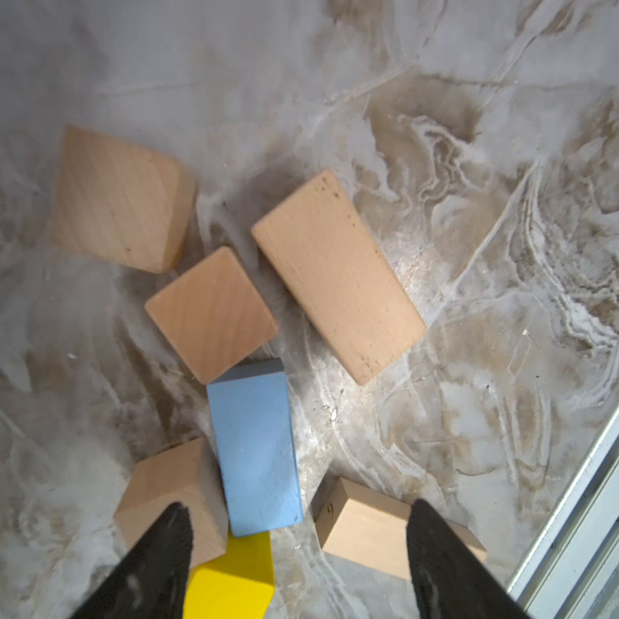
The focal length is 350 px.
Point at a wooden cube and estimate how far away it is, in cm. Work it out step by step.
Location: (211, 313)
Opposite edges: (184, 273), (244, 358)
Size in pixels = sqrt((244 - 184)^2 + (358 - 273)^2) = 104 px
Real size: about 3.0 cm
Depth = focal length * real size / size in pixels = 350 * 3.0 / 104 = 10.1 cm
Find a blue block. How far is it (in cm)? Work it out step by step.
Location: (257, 455)
Opposite edges: (218, 453), (293, 442)
Size in pixels = sqrt((293 - 218)^2 + (453 - 442)^2) = 76 px
Real size: about 2.8 cm
Depth = focal length * real size / size in pixels = 350 * 2.8 / 76 = 12.9 cm
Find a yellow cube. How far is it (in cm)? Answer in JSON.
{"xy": [231, 584], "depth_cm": 12.1}
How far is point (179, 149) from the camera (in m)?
0.120
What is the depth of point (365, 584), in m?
0.168
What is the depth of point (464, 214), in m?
0.141
